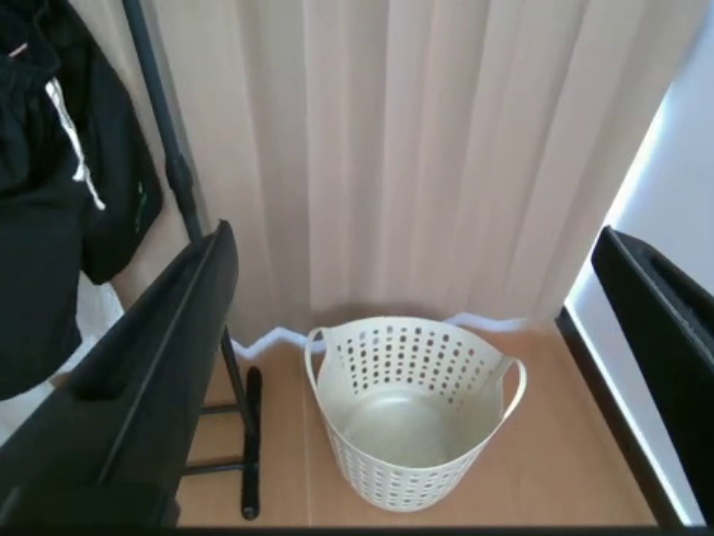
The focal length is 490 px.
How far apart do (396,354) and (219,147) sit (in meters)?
0.682

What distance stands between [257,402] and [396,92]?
0.877m

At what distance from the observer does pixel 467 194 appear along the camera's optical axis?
1136 mm

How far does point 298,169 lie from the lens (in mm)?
1068

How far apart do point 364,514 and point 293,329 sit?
55.3 cm

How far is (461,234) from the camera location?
122.6cm

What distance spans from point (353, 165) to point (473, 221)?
0.341 m

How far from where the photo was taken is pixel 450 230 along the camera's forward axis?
1213 mm

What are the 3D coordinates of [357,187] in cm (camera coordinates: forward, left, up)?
(111.0, -0.3, 18.2)

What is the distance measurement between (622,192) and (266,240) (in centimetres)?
86.2

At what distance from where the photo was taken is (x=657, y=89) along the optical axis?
948 millimetres

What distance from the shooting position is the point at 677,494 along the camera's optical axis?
107.2 centimetres

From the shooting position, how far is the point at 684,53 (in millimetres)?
889

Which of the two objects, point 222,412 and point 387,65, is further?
point 222,412

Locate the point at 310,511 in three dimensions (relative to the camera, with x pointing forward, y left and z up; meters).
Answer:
(1.144, 0.108, -0.574)

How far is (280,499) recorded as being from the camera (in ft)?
3.806

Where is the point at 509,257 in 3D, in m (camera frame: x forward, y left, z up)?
(1.290, -0.414, 0.028)

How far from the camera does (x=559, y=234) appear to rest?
1232 mm

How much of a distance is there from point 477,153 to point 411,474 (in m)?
0.695

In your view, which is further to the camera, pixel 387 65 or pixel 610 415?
pixel 610 415
